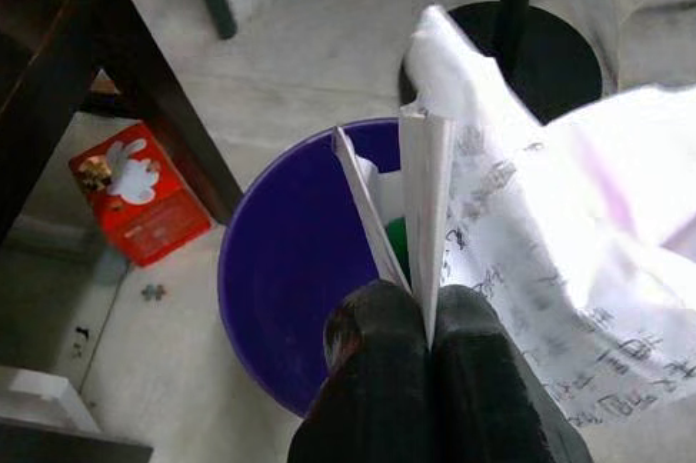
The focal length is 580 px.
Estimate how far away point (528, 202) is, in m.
0.111
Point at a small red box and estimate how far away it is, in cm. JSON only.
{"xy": [145, 207], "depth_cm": 71.9}
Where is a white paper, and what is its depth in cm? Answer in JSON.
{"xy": [605, 225], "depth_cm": 11.5}
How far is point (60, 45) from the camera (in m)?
0.408
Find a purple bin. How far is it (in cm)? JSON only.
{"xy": [295, 256], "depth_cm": 57.8}
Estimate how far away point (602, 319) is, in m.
0.113
